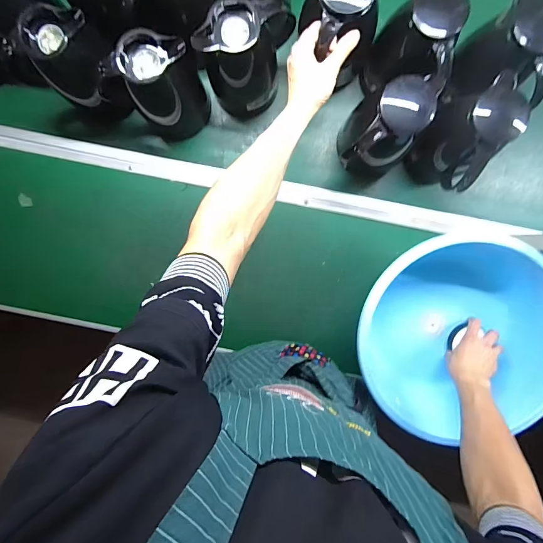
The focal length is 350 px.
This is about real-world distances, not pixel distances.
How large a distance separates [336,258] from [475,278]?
0.275 m

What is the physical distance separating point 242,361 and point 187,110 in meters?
0.471

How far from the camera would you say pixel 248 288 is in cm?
72.8

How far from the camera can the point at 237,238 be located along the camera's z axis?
391 millimetres

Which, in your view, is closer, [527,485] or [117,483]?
[117,483]

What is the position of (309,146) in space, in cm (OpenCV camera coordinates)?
(7.7, -25.5, 71.5)

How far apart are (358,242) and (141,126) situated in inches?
19.56

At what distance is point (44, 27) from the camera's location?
1.761ft

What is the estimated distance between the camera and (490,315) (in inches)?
27.78

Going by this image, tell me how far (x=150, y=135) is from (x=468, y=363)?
749 millimetres

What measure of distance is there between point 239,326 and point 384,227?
353 millimetres

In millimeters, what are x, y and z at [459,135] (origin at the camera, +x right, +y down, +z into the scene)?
(327, -237, 612)

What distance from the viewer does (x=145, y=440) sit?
0.645ft

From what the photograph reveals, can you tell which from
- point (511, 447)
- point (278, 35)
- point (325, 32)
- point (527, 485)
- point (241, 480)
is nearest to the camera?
point (241, 480)

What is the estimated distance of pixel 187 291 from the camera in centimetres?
30.0

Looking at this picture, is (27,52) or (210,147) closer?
(27,52)

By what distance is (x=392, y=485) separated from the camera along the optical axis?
0.324 metres

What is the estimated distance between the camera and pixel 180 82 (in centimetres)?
59.4

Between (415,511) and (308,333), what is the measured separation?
0.450 meters

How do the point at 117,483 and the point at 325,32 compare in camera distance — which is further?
the point at 325,32

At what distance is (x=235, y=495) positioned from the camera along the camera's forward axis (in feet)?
0.685

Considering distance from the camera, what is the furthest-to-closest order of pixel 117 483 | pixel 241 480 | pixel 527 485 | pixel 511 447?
1. pixel 511 447
2. pixel 527 485
3. pixel 241 480
4. pixel 117 483

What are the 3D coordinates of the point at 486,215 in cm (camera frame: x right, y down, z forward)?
(44.6, -11.6, 72.8)
